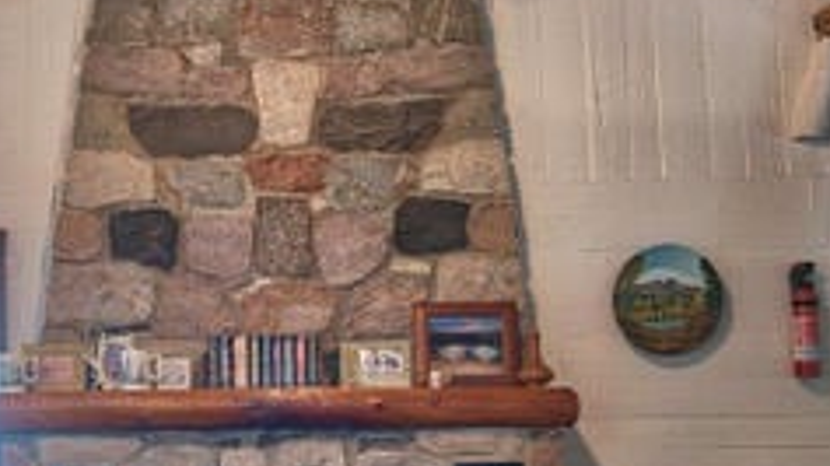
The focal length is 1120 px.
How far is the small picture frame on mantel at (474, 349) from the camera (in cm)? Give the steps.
Edge pixels: (411, 343), (523, 343)
Physical span ≈ 37.1 cm
Span in pixels = 523 - 411 = 112 px
Depth = focal length · physical span / span in pixels = 1120 · 37.1 / 112 = 371.0 cm
